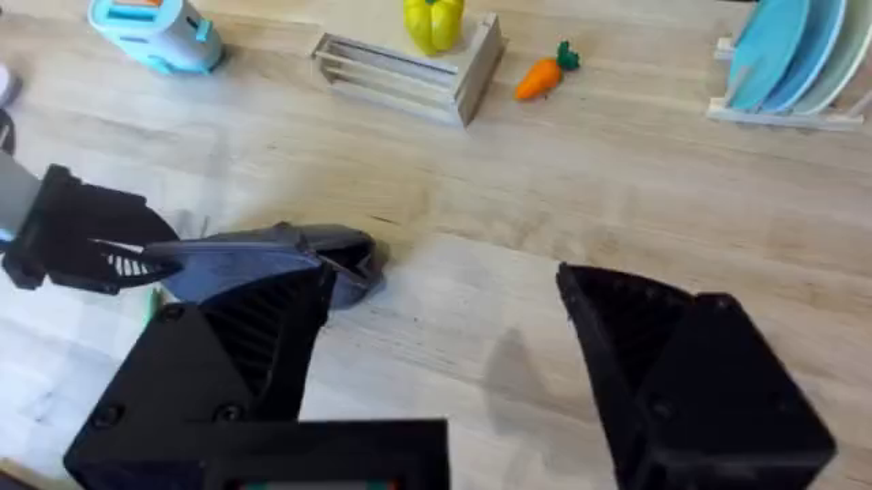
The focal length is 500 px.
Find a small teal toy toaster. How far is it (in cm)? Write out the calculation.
Position in the image: (158, 29)
Edge pixels: (104, 36), (218, 36)
Apparent span = 218 - 104 = 114 px
Physical span ≈ 13.7 cm
Distance = focal length × physical span / apparent span = 500 × 13.7 / 114 = 60.1 cm
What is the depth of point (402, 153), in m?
0.556
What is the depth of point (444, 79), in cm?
52.9
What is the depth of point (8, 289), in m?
0.624
